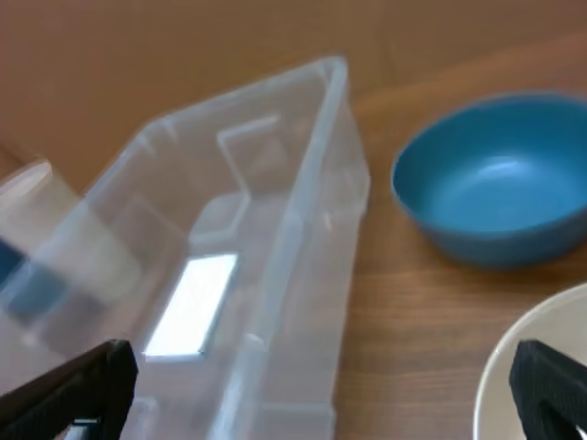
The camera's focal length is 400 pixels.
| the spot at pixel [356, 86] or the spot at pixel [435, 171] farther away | spot at pixel [356, 86] |
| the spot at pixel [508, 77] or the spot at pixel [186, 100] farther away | spot at pixel [186, 100] |
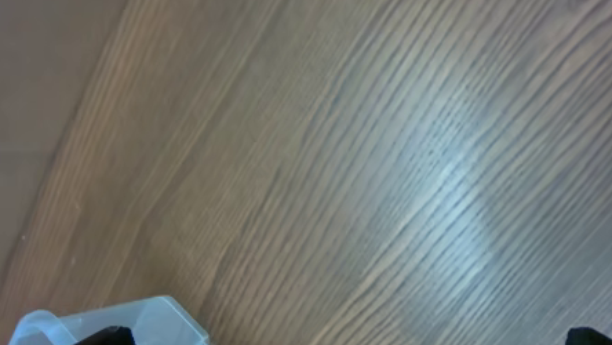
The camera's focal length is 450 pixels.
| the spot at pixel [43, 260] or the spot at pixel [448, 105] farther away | spot at pixel [43, 260] |
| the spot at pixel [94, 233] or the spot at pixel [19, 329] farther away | spot at pixel [94, 233] |
